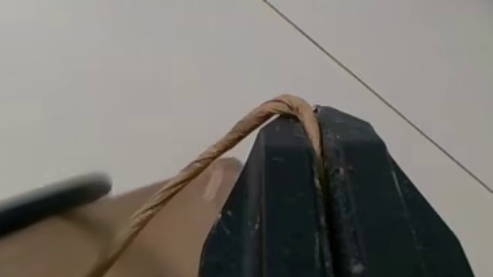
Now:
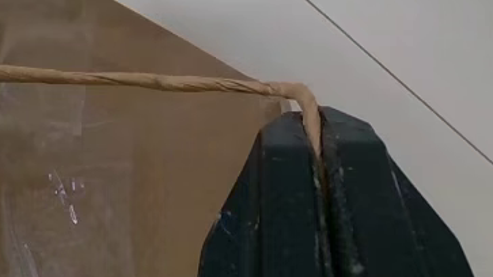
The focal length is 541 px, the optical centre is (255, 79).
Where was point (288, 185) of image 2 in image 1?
on the gripper
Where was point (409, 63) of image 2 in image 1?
[476, 153]
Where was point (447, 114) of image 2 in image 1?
out of view
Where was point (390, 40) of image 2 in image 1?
[453, 127]
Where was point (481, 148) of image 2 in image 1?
out of view
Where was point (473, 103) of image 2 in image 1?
out of view
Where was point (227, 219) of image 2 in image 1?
on the gripper
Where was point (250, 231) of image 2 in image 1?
on the gripper
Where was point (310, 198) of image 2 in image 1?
on the gripper
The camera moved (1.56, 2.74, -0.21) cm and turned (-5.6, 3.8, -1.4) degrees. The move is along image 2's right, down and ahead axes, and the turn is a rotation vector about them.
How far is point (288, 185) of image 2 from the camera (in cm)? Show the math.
Same point in image 1: it moves with the camera, so can't triangulate
Depth by eye ≈ 7.0 cm
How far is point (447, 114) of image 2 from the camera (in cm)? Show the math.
Same point in image 1: out of view, so can't triangulate
Depth by eye ≈ 32.2 cm
